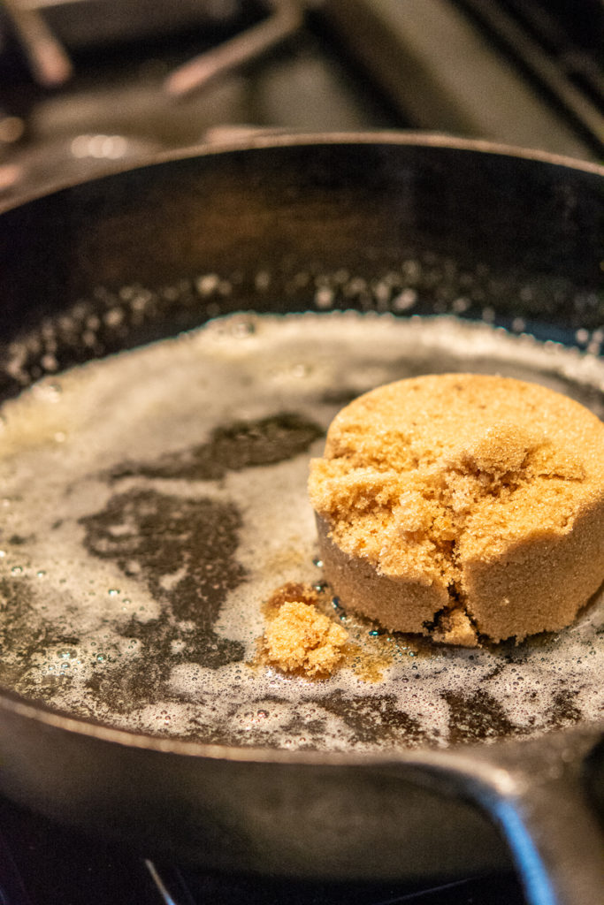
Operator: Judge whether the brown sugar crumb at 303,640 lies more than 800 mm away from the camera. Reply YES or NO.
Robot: NO.
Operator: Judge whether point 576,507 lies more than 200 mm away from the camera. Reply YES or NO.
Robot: YES.
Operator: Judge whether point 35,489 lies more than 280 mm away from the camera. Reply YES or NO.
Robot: YES.
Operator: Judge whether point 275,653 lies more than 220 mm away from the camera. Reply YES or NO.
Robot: YES.
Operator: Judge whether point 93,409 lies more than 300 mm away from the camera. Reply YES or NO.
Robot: YES.
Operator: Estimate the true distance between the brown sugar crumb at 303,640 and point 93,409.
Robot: 4.9 in.
